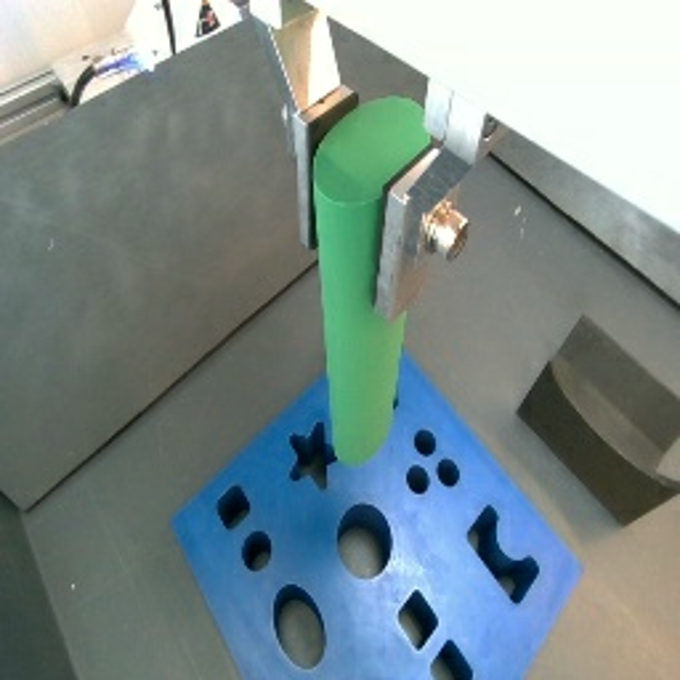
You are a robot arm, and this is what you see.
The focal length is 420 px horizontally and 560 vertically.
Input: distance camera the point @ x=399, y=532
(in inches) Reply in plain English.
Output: The point @ x=399, y=532 sits about 12.7 inches away.
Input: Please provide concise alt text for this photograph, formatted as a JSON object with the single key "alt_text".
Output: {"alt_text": "A metal gripper holds a green cylinder above a blue board with variously shaped holes."}
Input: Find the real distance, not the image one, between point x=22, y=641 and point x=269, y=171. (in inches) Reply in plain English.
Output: Roughly 14.8 inches.
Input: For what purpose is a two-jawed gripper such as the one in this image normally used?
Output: It is normally used to grasp, hold and move objects.
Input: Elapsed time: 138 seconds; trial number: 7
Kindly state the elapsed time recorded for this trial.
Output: The recorded elapsed time is 138 seconds.
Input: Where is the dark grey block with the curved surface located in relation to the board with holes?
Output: The dark grey block rests on the grey surface to the right of the board.
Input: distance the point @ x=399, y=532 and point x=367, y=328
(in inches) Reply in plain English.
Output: About 8.1 inches, straight-line.
